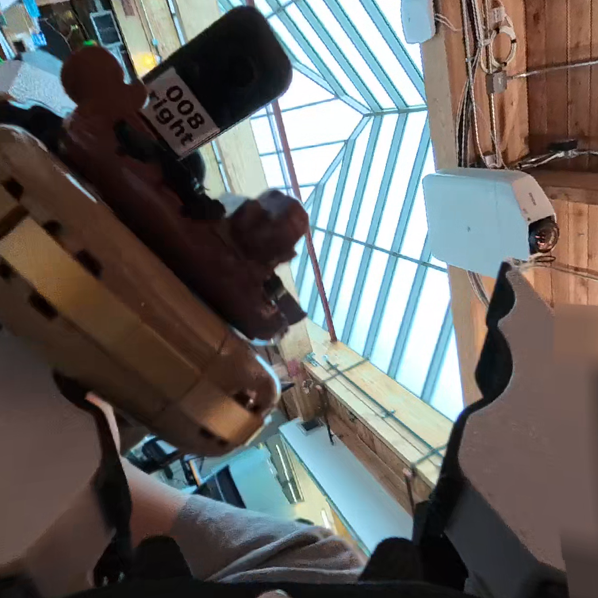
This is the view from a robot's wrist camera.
Work out how far the surface at [557, 45] is from the camera's viewpoint. Give it in cm. No need to be exact. Leave out the unit.
258
What distance is the surface at [125, 386] from the camera at, in cm? No need to be exact. Leave out the unit.
8
Give me the range from the camera to the surface at [541, 197]. Give it in cm. No need to be exact. Leave out the unit.
216
